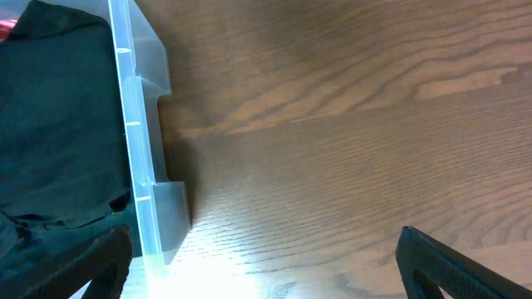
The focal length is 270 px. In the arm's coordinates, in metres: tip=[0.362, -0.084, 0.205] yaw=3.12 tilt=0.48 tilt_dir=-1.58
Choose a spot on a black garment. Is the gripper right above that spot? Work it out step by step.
Black garment: at (65, 170)
Spot straight below the gripper: (265, 189)
Gap right in the image: about -0.177 m
Gap up in the image: about 0.023 m
Image right, in the arm's axes = (cos(yaw), sin(yaw)) = (cos(3.12), sin(3.12)) = (-1.000, 0.022)
Image up, in the arm's axes = (-sin(yaw), cos(yaw)) = (-0.022, -1.000)
Move = gap right * image right + gap up * image up = -0.177 * (-1.000, 0.022) + 0.023 * (-0.022, -1.000) = (0.176, -0.027) m
Goal = tip + move = (0.362, -0.084) + (0.176, -0.027) = (0.538, -0.111) m
Length of the move = sqrt(0.176^2 + (-0.027)^2) = 0.178 m
Lined up (within 0.02 m)? 0.178 >= 0.02, so no
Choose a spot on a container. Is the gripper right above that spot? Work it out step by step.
Container: at (141, 110)
Spot straight below the gripper: (265, 189)
Gap right in the image: about -0.087 m
Gap up in the image: about 0.067 m
Image right, in the arm's axes = (cos(yaw), sin(yaw)) = (cos(3.12), sin(3.12)) = (-1.000, 0.022)
Image up, in the arm's axes = (-sin(yaw), cos(yaw)) = (-0.022, -1.000)
Move = gap right * image right + gap up * image up = -0.087 * (-1.000, 0.022) + 0.067 * (-0.022, -1.000) = (0.086, -0.069) m
Goal = tip + move = (0.362, -0.084) + (0.086, -0.069) = (0.448, -0.153) m
Length of the move = sqrt(0.086^2 + (-0.069)^2) = 0.110 m
Lined up (within 0.02 m)? 0.110 >= 0.02, so no
